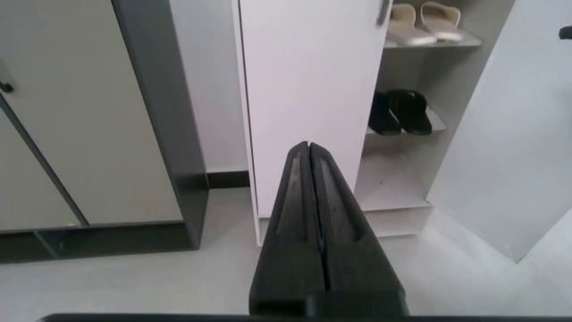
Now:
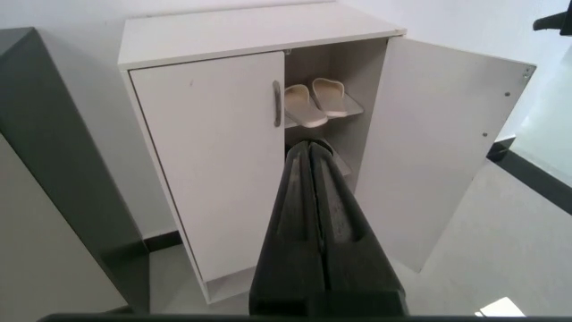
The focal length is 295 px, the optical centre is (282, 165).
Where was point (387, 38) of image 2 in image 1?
out of view
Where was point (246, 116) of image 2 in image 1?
[349, 1]
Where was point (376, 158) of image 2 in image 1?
[488, 101]
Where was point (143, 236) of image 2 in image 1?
[207, 169]
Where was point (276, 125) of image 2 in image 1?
[378, 24]
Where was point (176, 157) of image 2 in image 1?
[264, 41]
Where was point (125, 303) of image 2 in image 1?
[181, 218]
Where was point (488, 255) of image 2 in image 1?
out of view
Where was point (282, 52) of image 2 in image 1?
out of view
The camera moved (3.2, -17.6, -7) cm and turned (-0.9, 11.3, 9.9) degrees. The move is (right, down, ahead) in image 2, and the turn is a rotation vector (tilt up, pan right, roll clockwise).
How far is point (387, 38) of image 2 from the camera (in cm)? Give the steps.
Same point in image 1: out of view, so can't triangulate
Depth ≈ 55.3 cm
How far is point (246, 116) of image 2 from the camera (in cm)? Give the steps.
Same point in image 1: (349, 1)
Lens distortion: small
Corrected for the turn = (349, 1) rotated by (0.9, -11.3, -9.9) degrees = (261, -7)
Parallax in y = -7 - 116 = -123 px
Pixels from centre = -7 - 165 = -172 px
Depth = (focal length * move down - pixels from centre * move ahead) / parallax = (295 * (-17.6) - (-172) * (-7)) / (-123) = (-5192 - 1204) / (-123) = -6396 / (-123) = 52.0 cm
